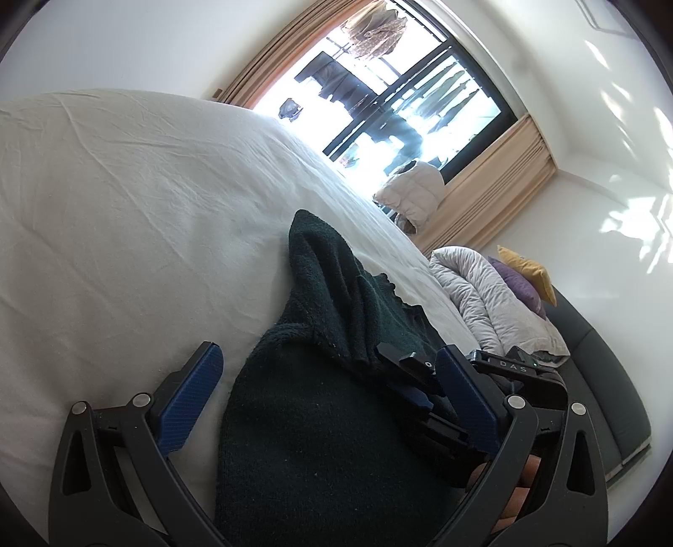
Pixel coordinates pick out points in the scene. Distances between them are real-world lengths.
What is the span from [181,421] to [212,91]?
208.8 centimetres

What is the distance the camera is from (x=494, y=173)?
1.907 meters

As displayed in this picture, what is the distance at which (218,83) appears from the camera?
1.391 m

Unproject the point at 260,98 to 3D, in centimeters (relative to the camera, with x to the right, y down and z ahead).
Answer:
(-54.5, -137.8, 169.0)

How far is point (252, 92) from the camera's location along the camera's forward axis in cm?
162.5

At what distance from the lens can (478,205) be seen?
6.793 feet

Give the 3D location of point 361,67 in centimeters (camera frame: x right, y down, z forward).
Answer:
(36.3, -230.8, 225.5)

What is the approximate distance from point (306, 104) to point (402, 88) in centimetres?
147.3

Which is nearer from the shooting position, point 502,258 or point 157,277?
point 157,277

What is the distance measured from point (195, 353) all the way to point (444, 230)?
2.413 meters

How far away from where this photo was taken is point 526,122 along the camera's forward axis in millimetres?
1608

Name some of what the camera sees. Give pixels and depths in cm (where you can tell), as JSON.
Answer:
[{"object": "bed", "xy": [125, 219], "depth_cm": 11.0}, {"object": "sweater", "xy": [319, 420]}]

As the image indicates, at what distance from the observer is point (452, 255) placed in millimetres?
1305

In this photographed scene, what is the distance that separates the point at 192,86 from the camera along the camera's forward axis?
115.3 cm

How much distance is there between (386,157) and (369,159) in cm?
20.0

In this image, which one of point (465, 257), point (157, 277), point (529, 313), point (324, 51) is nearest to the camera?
point (157, 277)

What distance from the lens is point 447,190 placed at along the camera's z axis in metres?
2.056

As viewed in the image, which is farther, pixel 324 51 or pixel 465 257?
pixel 324 51
